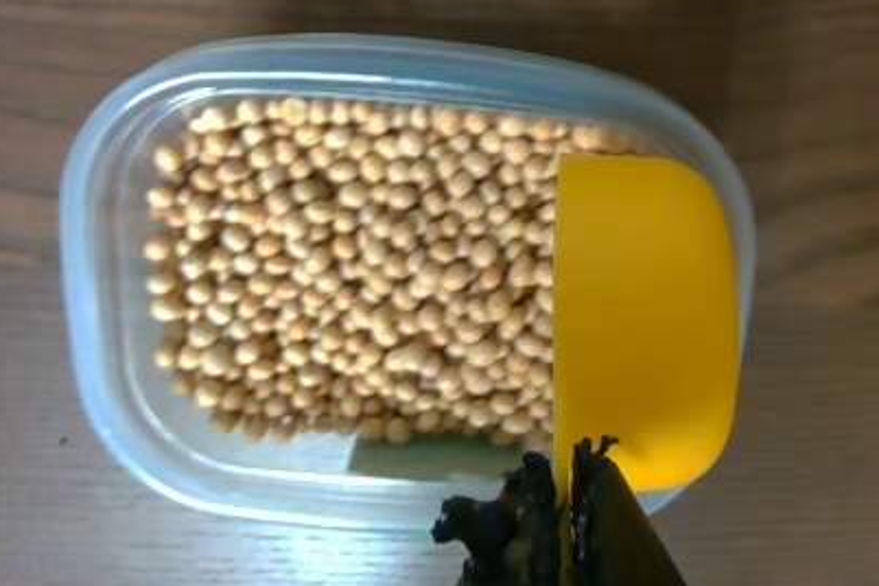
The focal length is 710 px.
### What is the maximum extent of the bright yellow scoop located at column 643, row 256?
~5.6 centimeters

